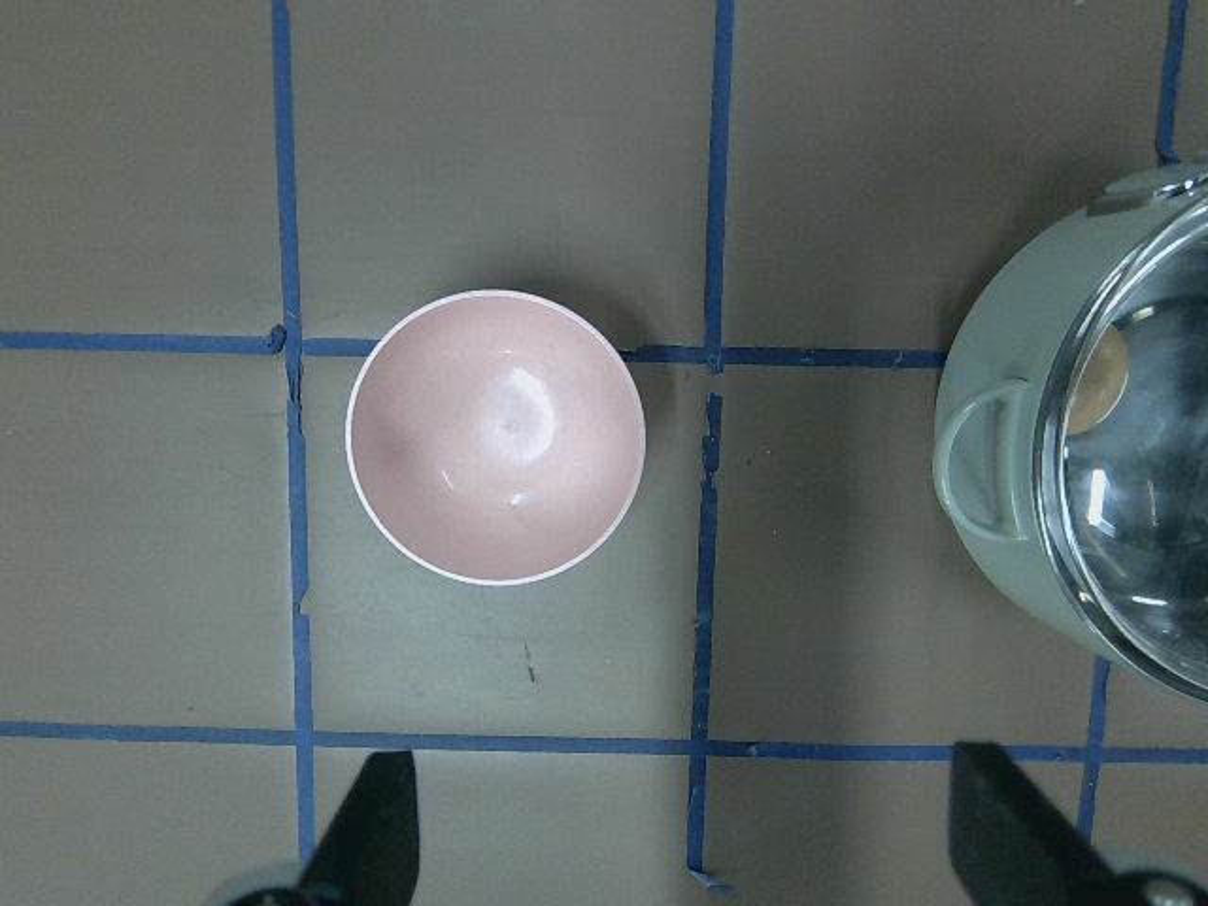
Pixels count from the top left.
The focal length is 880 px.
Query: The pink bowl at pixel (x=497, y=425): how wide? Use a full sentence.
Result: The width across the pink bowl at pixel (x=497, y=425) works out to 14.8cm.
